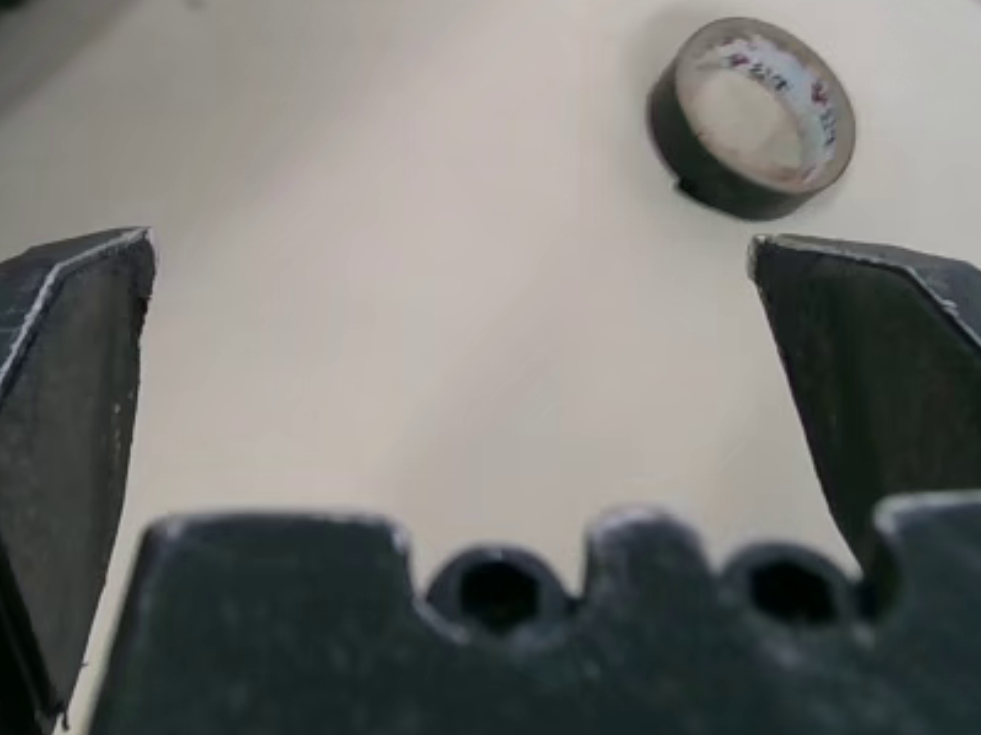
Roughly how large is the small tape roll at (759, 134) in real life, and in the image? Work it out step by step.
Physical size: about 5.3 cm
Endpoints: (696, 35), (803, 203)
Size in pixels = sqrt((803 - 696)^2 + (203 - 35)^2) = 199 px
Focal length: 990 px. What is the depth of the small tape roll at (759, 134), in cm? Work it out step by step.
Depth = focal length * physical size / size in pixels = 990 * 5.3 / 199 = 26.4 cm
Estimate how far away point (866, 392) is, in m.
0.083
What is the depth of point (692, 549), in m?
0.053
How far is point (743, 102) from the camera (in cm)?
26.5
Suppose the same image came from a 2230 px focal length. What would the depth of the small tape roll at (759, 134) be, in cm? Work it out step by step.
Depth = focal length * physical size / size in pixels = 2230 * 5.3 / 199 = 59.4 cm
